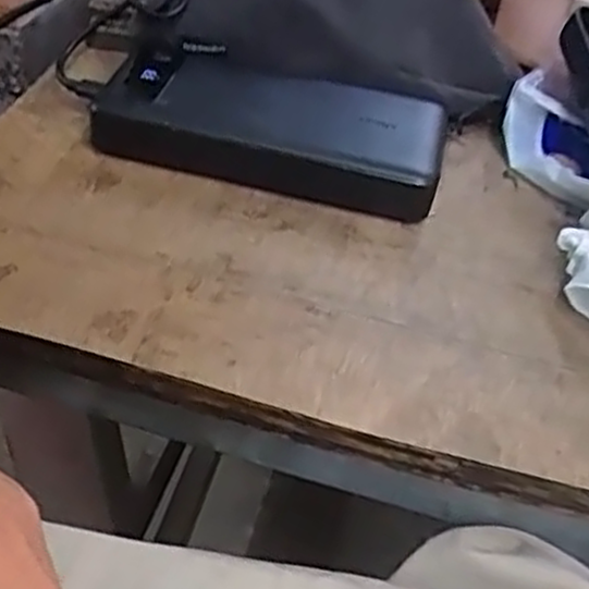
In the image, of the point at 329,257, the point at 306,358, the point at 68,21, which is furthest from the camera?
the point at 68,21

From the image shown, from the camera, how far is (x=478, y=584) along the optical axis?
0.993ft

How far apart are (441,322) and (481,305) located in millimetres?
22

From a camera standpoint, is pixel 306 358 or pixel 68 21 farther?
pixel 68 21

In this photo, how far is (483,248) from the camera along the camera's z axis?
0.362 meters

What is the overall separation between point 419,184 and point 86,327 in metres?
0.154

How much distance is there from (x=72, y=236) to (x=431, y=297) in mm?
144

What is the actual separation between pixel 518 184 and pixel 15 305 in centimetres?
23.9

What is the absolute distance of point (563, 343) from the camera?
0.326m

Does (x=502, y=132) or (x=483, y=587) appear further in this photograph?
(x=502, y=132)

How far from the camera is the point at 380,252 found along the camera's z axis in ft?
1.159

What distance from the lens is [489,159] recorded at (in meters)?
0.419

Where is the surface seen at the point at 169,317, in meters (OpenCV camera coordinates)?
(-0.046, 0.008, 0.306)

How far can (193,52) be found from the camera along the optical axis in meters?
0.413

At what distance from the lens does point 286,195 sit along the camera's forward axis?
0.368 meters

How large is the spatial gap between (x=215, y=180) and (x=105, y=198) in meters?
0.050

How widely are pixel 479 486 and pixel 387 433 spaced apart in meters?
0.036

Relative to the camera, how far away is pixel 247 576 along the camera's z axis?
0.273m

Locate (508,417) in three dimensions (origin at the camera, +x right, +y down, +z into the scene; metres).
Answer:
(0.073, 0.042, 0.294)

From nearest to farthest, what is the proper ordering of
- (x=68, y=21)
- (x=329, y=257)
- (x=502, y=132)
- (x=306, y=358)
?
(x=306, y=358), (x=329, y=257), (x=502, y=132), (x=68, y=21)

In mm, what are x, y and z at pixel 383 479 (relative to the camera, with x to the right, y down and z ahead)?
(34, 70, 326)

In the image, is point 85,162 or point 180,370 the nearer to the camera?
point 180,370

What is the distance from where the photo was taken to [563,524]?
321 millimetres
